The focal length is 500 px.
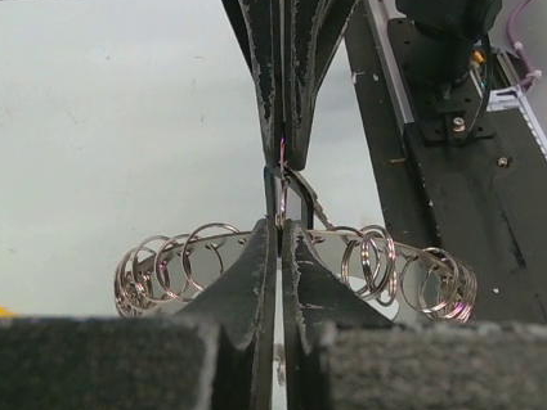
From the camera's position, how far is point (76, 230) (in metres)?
0.448

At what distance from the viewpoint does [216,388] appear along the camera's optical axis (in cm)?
3.9

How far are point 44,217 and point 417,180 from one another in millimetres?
340

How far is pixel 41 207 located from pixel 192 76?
21.4 centimetres

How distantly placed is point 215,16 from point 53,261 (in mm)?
367

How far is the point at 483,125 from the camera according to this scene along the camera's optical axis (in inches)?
18.77

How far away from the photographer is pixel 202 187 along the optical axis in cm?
46.7

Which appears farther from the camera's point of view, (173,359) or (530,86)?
(530,86)

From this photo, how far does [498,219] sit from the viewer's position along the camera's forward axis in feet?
1.376

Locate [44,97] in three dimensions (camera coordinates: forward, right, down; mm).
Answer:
(557, -255, -121)

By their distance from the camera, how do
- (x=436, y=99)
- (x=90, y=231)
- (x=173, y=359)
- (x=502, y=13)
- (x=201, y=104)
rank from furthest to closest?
(x=502, y=13) → (x=201, y=104) → (x=436, y=99) → (x=90, y=231) → (x=173, y=359)

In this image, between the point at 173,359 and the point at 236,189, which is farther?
the point at 236,189

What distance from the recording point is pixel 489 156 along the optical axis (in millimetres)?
458

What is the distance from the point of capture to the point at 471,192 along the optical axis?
0.437 metres

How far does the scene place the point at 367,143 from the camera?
0.494 metres

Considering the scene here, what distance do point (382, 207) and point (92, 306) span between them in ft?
0.840

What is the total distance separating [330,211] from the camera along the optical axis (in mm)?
442

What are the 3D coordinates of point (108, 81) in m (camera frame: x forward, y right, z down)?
(0.565, -0.187, -0.140)

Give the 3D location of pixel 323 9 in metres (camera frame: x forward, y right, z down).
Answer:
(0.136, 0.014, -0.054)

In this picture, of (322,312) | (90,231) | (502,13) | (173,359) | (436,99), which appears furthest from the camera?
(502,13)

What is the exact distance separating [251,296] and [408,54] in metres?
0.482

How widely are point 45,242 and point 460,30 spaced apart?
40.6 cm
